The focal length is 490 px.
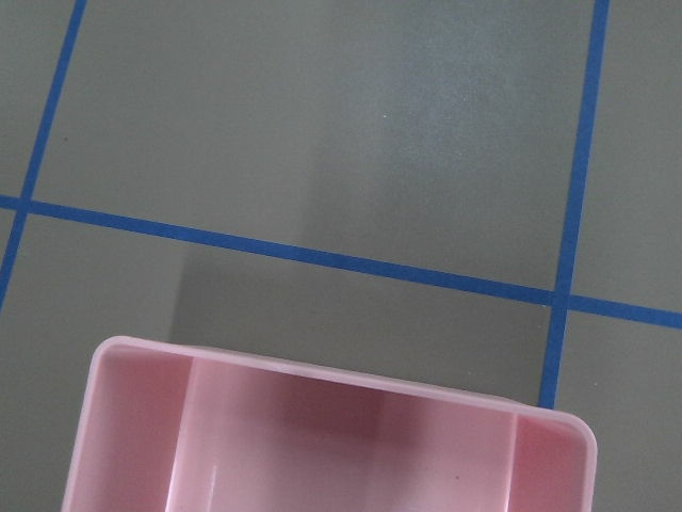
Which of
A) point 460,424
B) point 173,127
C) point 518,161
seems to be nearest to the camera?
point 460,424

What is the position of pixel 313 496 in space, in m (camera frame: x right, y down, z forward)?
(-0.019, 0.160, 0.326)

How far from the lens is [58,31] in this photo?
0.402 m

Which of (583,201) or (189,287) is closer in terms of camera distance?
(583,201)

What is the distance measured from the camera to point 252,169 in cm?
36.5

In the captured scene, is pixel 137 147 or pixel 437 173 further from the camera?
pixel 137 147

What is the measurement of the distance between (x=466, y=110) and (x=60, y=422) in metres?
0.370

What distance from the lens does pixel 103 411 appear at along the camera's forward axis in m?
0.258

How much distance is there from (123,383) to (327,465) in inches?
5.61

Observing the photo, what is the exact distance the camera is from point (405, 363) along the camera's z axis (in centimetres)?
33.3

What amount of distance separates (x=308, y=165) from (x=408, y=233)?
0.088 meters

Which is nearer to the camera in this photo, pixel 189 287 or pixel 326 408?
pixel 326 408

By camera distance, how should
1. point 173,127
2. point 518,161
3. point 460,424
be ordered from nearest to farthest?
point 460,424, point 518,161, point 173,127

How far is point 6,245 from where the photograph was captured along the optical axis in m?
0.383

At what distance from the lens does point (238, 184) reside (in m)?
0.365

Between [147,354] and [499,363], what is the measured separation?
0.723ft

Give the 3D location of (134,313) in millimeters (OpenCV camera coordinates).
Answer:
(-152, 43, 362)

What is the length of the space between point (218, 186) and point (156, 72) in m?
0.109

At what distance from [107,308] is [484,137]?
301 millimetres

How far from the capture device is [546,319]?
1.067 ft

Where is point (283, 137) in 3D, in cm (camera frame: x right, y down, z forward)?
(-4.3, -8.7, 36.5)

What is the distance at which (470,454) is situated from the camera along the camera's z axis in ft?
1.041

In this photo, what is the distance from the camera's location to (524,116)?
345 mm
